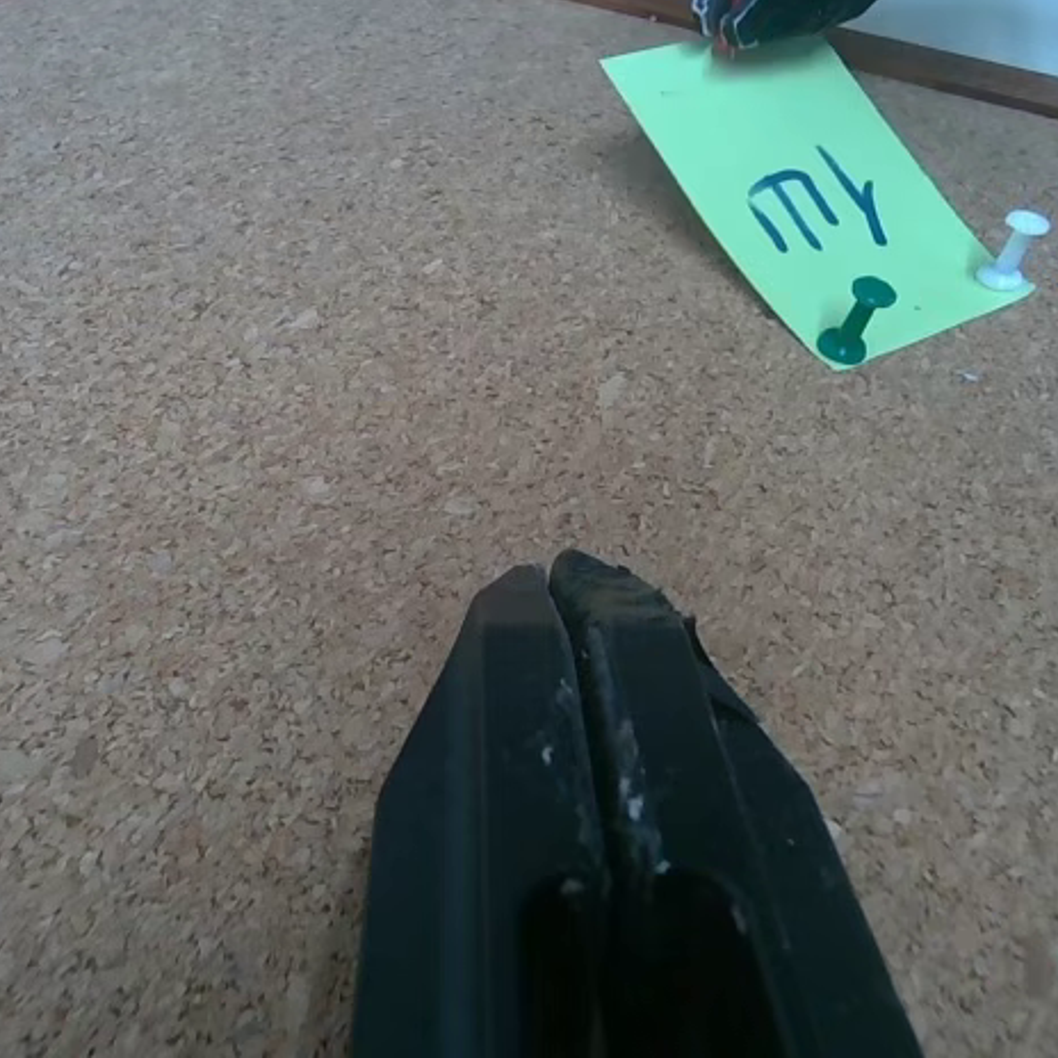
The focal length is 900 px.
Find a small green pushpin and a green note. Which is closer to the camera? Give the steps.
Small green pushpin: at (842, 345), depth ≈ 14.2 cm
Green note: at (771, 140), depth ≈ 17.1 cm
Comparison: 14.2 < 17.1
Answer: small green pushpin
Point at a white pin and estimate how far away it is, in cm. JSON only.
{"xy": [1006, 272], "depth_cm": 15.5}
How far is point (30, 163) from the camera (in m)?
0.169
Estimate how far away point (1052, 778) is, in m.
0.096
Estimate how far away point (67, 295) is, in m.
0.142
